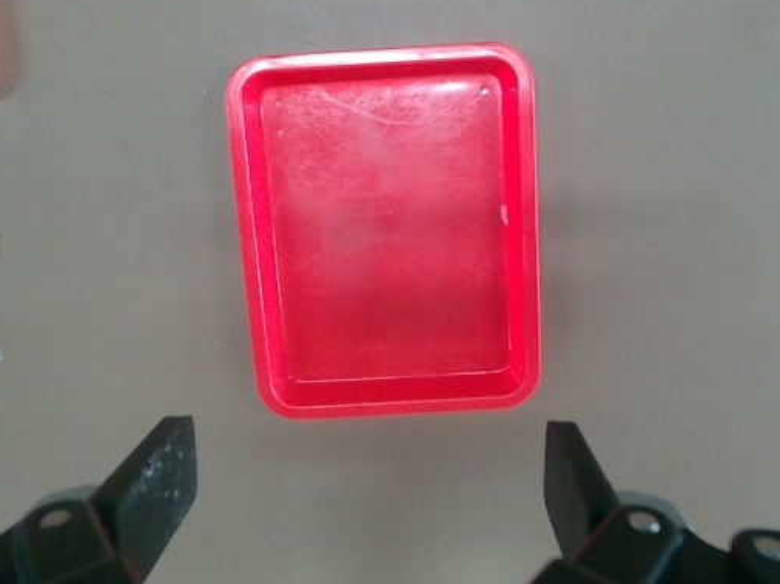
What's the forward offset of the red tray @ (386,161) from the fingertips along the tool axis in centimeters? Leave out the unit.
39.7
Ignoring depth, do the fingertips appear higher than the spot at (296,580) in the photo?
yes
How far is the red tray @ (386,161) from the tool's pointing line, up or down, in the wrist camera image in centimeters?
6.5 up
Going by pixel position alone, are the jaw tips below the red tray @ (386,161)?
yes
